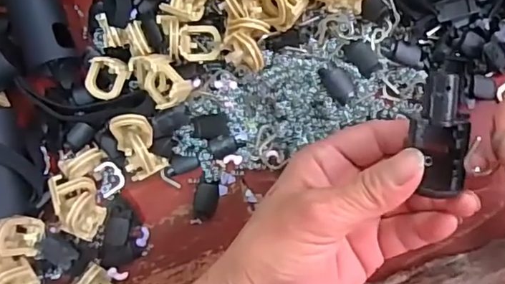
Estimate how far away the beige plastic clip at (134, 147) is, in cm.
29.2
